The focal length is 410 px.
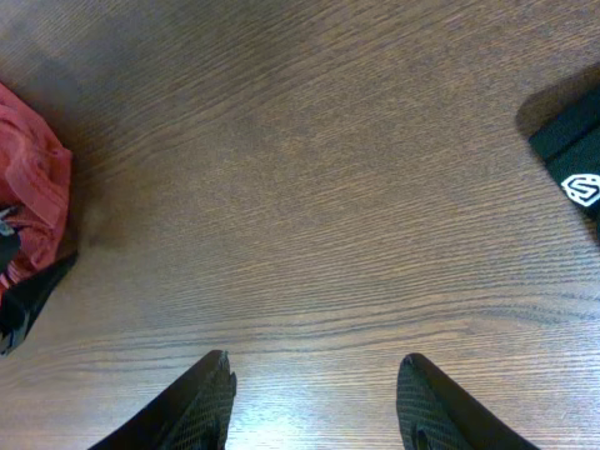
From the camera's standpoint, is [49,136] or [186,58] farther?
[49,136]

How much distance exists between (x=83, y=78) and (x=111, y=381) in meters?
0.276

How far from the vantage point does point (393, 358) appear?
26.0cm

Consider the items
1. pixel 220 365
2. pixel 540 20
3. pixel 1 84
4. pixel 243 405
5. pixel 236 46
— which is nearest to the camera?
pixel 220 365

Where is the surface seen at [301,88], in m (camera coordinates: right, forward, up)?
(0.001, 0.246, 0.083)

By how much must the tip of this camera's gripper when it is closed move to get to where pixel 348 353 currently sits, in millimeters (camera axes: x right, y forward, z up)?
(30, 178, -52)

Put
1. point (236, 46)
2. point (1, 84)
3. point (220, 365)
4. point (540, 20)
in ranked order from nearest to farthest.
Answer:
point (220, 365) → point (540, 20) → point (236, 46) → point (1, 84)

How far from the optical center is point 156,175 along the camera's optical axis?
0.311 metres

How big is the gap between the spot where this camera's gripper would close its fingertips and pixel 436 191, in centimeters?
15.9

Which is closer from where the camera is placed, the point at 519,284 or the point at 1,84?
the point at 519,284

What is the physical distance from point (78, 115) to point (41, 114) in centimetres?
4.5

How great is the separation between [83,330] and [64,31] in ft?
0.869

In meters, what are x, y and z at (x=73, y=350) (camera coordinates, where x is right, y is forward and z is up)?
(-0.226, 0.410, -0.125)

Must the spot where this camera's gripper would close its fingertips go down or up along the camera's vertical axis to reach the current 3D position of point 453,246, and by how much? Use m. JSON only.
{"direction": "up", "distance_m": 0.022}

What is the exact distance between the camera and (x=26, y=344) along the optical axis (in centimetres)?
44.4

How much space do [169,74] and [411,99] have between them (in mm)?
170

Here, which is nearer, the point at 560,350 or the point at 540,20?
the point at 540,20

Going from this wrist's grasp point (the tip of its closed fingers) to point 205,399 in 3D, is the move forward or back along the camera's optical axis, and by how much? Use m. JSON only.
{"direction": "back", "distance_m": 0.020}

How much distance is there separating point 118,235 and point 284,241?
0.158m

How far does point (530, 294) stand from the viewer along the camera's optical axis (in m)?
0.215

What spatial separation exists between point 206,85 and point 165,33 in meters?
0.048

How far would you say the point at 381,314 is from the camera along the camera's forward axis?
0.841 feet

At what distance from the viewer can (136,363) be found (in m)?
0.371

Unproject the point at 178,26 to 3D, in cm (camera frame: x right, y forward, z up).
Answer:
(-8.2, 27.4, 13.4)

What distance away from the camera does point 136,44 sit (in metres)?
0.292

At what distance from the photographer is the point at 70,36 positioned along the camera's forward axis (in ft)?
1.044

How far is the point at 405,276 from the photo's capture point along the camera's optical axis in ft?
0.800
